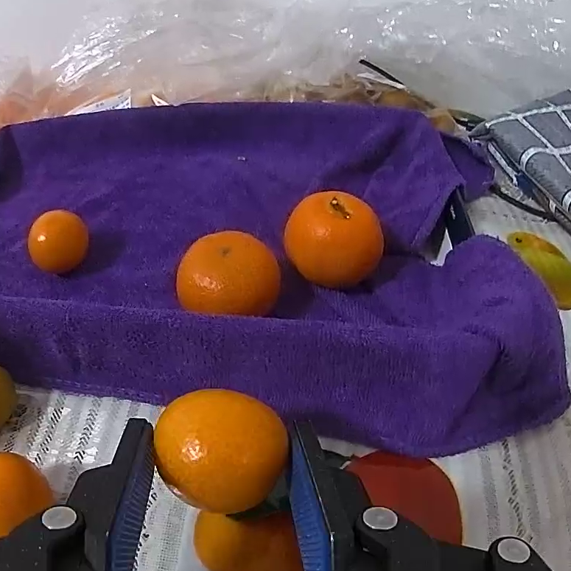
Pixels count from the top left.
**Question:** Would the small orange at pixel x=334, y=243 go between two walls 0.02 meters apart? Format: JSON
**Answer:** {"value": false}

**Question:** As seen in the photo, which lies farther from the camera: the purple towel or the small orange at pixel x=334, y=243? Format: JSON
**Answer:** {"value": "small orange"}

